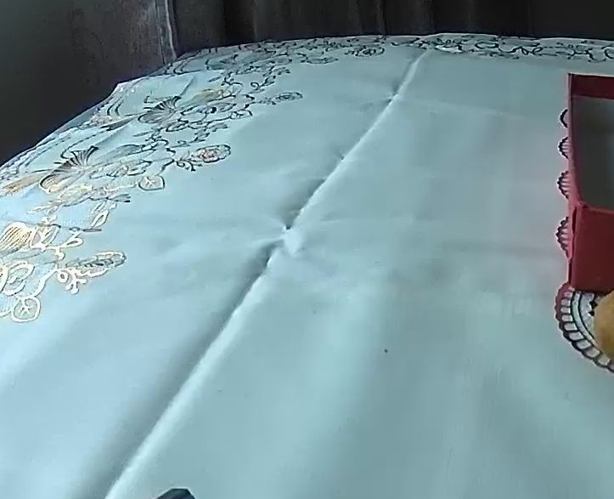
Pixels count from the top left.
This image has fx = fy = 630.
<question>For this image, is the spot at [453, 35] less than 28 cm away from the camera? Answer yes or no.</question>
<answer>no</answer>
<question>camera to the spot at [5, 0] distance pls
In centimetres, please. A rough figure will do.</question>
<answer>71 cm</answer>
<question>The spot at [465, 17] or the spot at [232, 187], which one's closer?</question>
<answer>the spot at [232, 187]</answer>
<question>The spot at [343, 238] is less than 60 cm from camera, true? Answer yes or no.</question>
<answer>yes</answer>
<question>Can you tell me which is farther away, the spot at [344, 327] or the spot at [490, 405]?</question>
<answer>the spot at [344, 327]</answer>
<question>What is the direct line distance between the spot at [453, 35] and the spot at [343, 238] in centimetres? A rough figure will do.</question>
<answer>42 cm</answer>
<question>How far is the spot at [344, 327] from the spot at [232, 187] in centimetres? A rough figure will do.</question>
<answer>15 cm</answer>
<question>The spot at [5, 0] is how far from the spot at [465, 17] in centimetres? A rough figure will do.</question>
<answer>84 cm</answer>
